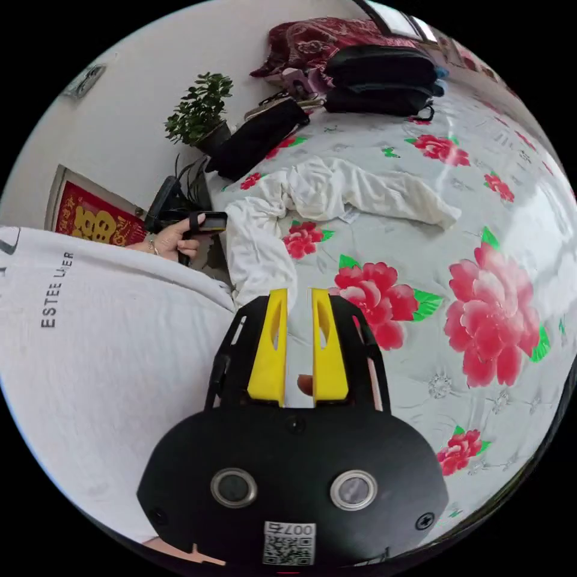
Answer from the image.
Query: How far do you reckon point column 286, row 202 is from point column 320, row 198?
1: 76 millimeters
2: 42 millimeters
Result: 1
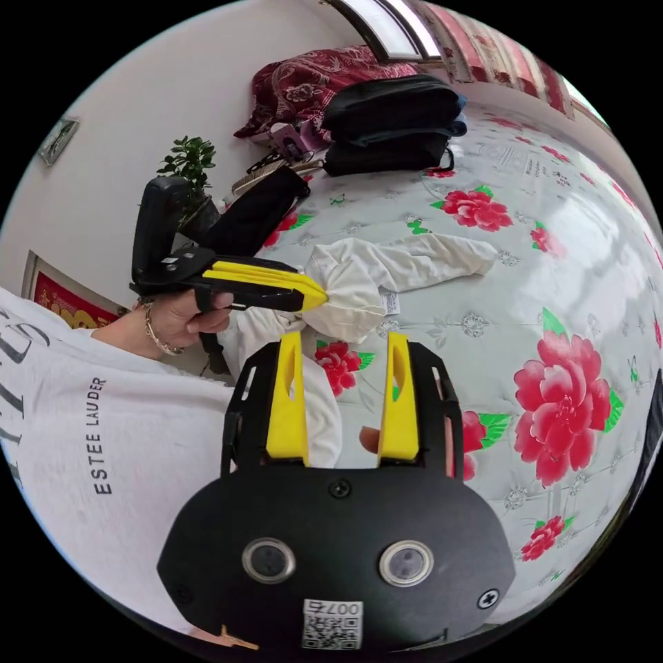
Query: How far do you reckon point column 442, row 223 is from point column 485, row 322?
1: 111 millimeters
2: 212 millimeters
Result: 2
